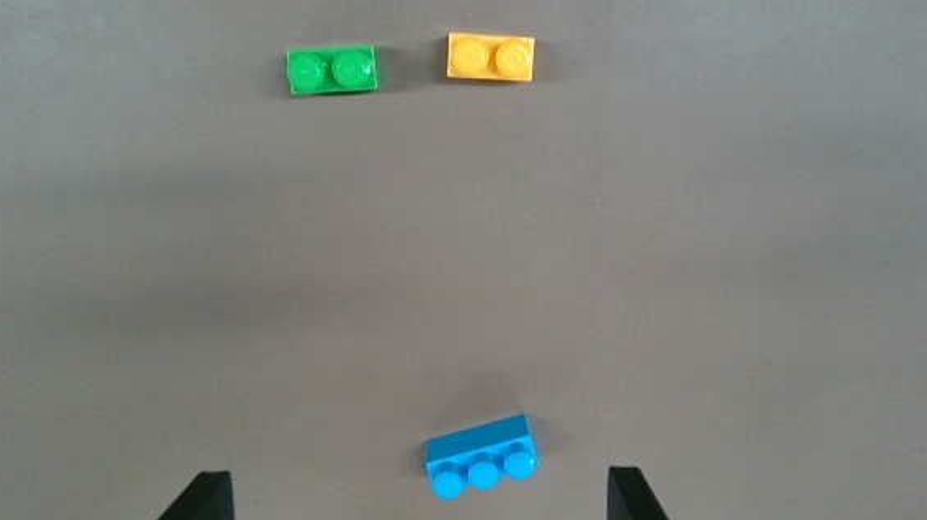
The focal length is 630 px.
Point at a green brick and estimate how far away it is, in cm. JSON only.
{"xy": [319, 70], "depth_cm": 44.2}
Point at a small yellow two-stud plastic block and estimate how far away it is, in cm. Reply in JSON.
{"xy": [479, 56], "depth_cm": 44.7}
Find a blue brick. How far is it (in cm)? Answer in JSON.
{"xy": [475, 455], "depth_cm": 54.0}
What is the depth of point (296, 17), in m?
0.48
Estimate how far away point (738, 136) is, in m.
0.52
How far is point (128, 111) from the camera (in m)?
0.49
